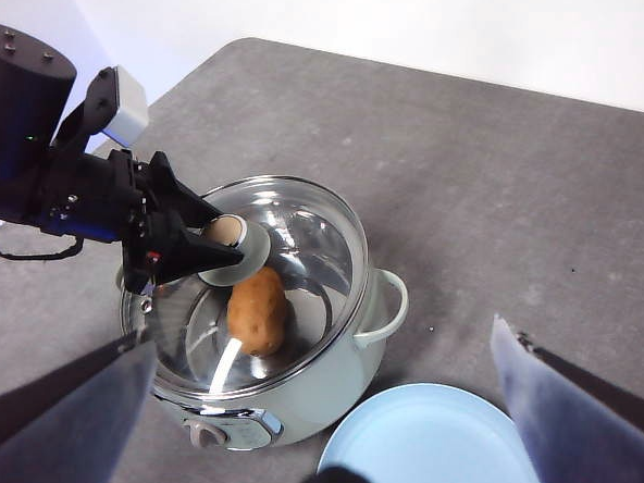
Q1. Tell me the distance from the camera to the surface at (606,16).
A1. About 0.608 metres from the camera.

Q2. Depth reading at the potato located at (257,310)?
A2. Around 0.471 metres.

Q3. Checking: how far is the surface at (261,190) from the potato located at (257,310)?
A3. Looks like 0.132 metres.

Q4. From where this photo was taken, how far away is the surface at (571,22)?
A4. It's 0.640 metres away.

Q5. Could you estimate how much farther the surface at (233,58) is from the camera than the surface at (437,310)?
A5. About 0.464 metres further away.

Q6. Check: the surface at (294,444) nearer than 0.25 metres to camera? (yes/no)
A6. no

